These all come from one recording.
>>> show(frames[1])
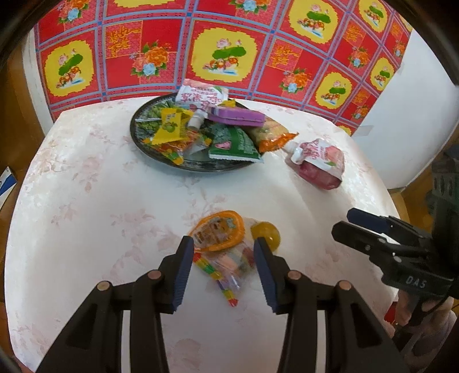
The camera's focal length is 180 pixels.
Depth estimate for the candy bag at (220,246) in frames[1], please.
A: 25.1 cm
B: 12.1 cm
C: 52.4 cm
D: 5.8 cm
B
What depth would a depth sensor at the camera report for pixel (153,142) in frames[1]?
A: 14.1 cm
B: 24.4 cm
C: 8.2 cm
A
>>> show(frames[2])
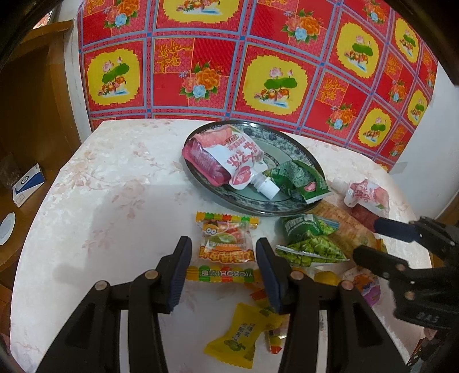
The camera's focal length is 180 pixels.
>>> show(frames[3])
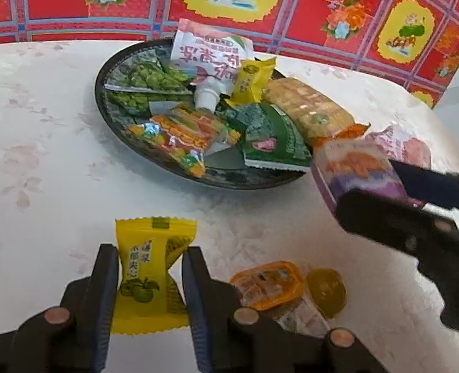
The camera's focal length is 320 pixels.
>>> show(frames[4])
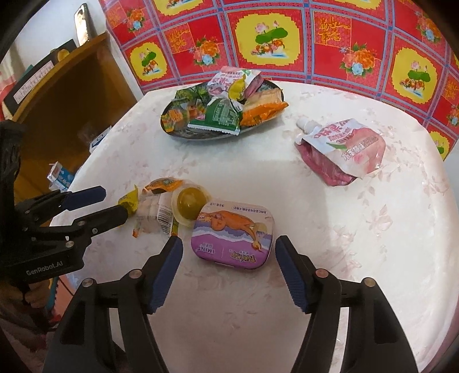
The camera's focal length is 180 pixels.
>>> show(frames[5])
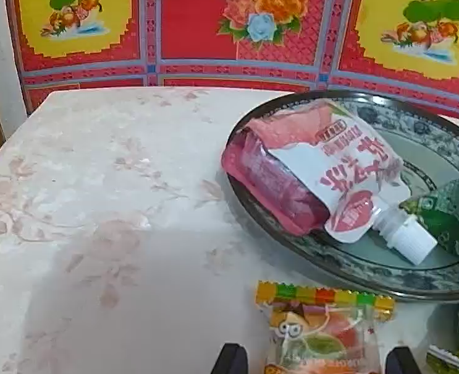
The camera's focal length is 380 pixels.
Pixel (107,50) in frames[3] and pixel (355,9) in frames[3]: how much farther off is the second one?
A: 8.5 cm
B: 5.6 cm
A
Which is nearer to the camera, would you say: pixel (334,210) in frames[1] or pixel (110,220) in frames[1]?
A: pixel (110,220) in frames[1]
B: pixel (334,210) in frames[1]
A
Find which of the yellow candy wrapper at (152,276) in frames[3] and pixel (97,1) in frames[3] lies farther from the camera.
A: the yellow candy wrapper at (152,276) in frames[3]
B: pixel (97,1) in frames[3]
B
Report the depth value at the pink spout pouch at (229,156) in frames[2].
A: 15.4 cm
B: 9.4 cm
A
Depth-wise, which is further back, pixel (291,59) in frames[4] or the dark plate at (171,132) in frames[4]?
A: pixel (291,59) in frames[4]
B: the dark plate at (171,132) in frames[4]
A
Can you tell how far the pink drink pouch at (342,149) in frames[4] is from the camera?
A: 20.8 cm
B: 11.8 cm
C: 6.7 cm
B
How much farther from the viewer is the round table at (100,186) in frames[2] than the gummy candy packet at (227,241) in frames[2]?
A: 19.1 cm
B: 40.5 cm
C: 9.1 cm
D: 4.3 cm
D
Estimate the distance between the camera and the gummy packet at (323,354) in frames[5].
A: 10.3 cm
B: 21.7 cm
A
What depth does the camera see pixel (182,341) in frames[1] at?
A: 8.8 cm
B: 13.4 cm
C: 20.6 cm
A
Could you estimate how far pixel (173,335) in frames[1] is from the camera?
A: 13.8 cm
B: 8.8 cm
B
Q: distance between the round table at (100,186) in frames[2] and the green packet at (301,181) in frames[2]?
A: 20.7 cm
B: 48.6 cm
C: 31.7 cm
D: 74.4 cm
A
